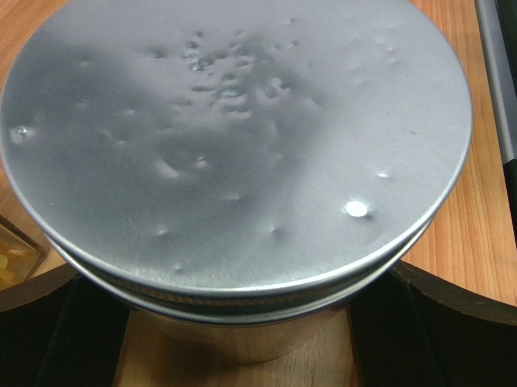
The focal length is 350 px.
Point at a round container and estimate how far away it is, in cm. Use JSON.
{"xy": [233, 133], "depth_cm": 5.9}
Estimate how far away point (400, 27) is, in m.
0.070
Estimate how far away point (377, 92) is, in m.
0.062
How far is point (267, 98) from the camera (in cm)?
6.2
